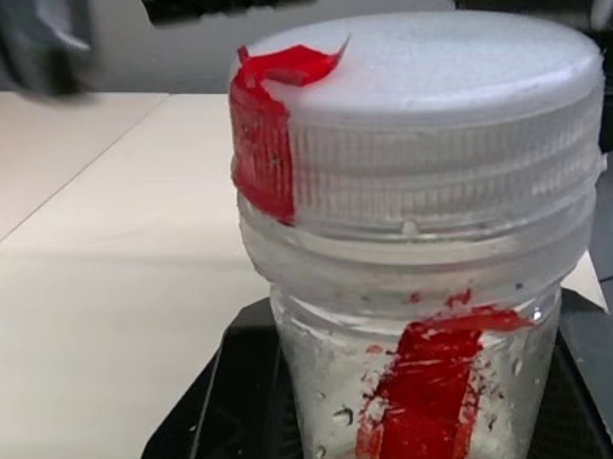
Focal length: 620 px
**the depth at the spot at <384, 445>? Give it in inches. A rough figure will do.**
3

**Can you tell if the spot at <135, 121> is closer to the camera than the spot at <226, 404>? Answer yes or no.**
No.

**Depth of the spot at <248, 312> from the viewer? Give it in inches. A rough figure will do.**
3

